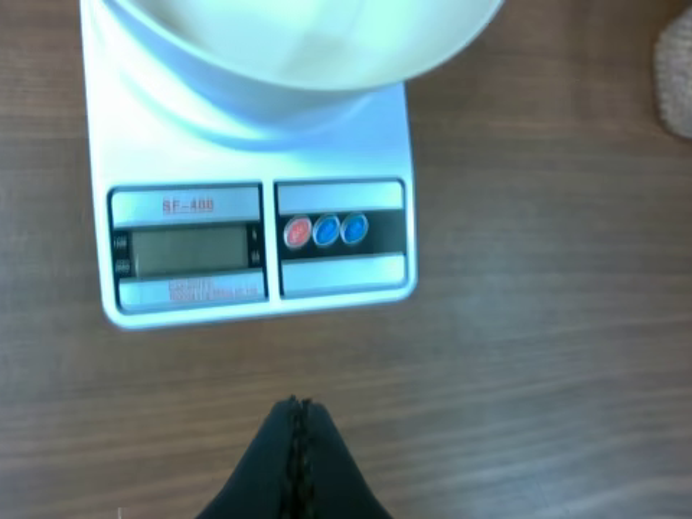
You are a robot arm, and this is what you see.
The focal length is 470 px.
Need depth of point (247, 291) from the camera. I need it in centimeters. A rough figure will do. 22 centimeters or so.
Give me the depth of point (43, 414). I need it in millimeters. Depth: 198 millimeters.
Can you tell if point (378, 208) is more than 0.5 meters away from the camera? No.
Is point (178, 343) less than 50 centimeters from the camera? Yes.
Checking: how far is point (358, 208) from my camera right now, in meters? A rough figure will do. Approximately 0.23 meters.
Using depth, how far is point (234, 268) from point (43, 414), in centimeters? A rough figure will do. Estimated: 11 centimeters.
